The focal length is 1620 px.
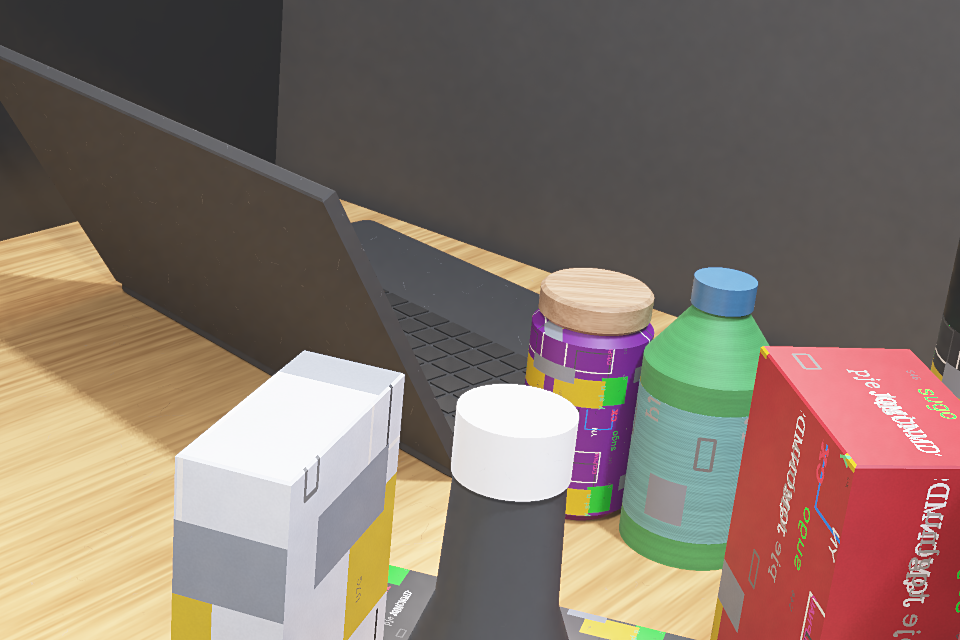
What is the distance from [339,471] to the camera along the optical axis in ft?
1.58

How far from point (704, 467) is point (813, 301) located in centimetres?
30.6

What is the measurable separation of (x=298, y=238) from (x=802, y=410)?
292 millimetres

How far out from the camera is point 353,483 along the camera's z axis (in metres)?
0.50

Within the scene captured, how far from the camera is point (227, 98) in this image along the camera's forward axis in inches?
48.79

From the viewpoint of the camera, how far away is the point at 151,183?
0.86 m

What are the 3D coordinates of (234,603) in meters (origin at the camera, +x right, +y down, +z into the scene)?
(-0.071, 0.082, 0.468)

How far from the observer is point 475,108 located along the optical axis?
116.7 centimetres

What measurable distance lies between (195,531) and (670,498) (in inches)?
14.06

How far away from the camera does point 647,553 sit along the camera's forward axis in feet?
2.60

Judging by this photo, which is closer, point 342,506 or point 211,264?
point 342,506

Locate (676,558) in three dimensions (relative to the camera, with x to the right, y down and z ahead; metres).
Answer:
(0.095, 0.115, 0.786)

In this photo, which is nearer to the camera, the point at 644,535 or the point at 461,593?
the point at 461,593

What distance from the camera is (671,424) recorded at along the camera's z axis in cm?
76.4

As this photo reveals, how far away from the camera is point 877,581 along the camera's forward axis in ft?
1.75

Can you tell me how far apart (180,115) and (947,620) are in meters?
0.80
